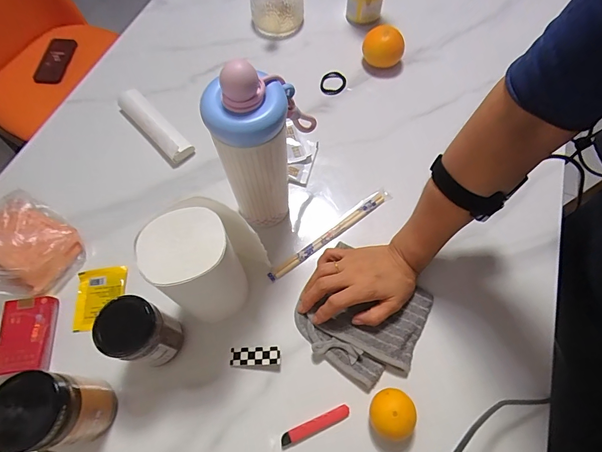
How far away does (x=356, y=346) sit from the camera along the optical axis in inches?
16.84

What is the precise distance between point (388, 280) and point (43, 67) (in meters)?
1.233

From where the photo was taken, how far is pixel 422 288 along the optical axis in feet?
1.552

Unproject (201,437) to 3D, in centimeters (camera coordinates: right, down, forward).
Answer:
(-10.8, 23.1, 39.7)

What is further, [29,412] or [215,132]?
[29,412]

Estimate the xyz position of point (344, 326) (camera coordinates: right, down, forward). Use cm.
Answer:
(5.3, 12.1, 44.1)

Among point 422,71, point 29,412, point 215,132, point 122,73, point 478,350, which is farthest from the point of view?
point 122,73

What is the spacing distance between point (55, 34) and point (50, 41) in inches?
2.34

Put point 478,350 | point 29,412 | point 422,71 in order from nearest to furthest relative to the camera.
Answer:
1. point 29,412
2. point 478,350
3. point 422,71

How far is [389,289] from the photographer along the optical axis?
42.7 cm

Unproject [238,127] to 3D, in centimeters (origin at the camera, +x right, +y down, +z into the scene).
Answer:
(-5.6, -8.8, 32.6)

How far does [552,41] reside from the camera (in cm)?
25.3

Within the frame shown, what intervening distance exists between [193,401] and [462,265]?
371mm

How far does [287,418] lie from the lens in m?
0.404

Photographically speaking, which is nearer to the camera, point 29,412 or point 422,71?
point 29,412

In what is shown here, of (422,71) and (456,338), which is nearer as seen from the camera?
(456,338)

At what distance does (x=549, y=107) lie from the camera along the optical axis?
0.870ft

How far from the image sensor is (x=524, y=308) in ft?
1.501

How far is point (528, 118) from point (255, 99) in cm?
22.8

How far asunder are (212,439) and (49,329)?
23.7 centimetres

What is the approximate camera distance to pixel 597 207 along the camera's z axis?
414 millimetres

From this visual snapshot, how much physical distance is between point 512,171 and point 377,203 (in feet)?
0.671

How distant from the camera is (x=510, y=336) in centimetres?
44.7
